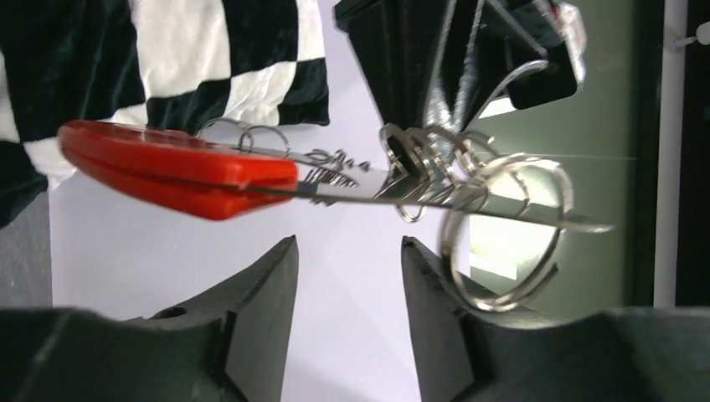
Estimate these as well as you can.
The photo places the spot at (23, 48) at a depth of 355 mm.
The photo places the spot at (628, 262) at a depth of 1400 mm.
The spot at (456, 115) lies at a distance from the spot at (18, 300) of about 679 mm.
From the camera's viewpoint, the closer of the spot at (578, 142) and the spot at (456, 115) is the spot at (456, 115).
